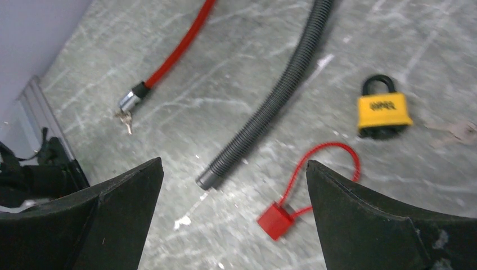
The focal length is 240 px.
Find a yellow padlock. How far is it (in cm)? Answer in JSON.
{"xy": [385, 119], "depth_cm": 24.4}
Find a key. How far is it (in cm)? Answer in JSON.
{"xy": [462, 129], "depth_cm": 24.0}
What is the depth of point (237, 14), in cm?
37.3
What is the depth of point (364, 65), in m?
0.287
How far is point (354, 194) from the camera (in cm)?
8.9
